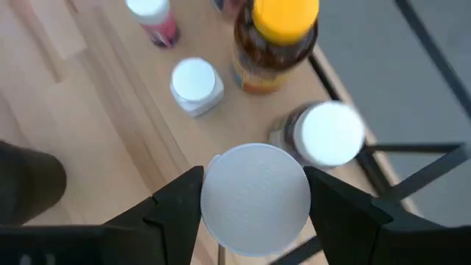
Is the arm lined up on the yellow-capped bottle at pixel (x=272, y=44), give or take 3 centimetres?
no

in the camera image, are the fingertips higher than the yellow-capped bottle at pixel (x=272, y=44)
no

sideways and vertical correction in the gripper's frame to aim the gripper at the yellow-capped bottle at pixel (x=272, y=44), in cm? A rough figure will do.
2 centimetres right / 6 centimetres up

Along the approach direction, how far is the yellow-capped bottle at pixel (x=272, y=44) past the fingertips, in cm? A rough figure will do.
10 centimetres

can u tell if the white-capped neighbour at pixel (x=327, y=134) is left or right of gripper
right

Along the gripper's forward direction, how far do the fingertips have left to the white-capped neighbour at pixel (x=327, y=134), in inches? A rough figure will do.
3 inches

